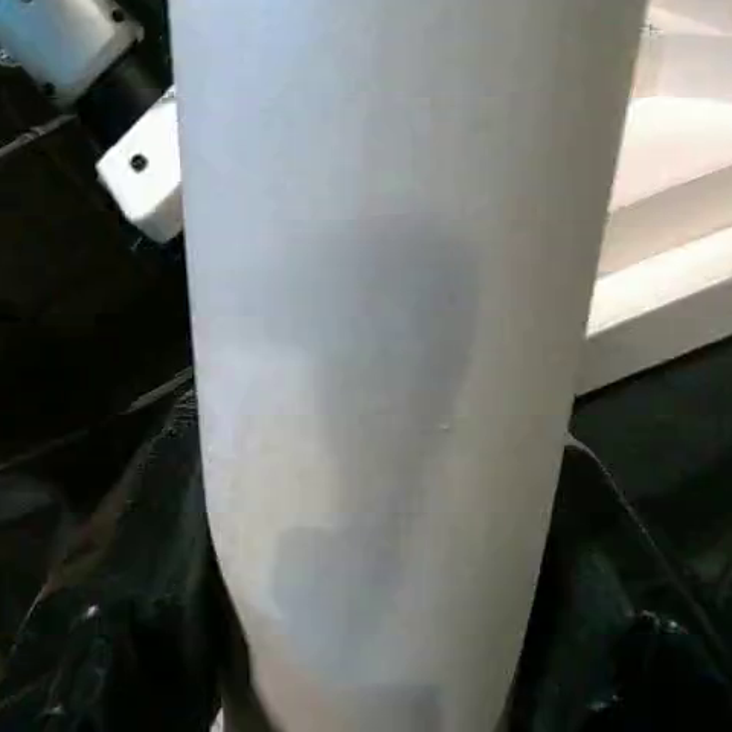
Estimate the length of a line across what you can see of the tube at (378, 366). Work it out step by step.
True span ≈ 4.0 cm
Opposite edges: (195, 366), (577, 366)
Span in the image = 577 − 195 = 382 px
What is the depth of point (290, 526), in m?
0.064
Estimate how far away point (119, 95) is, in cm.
21.6
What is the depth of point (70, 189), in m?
0.410
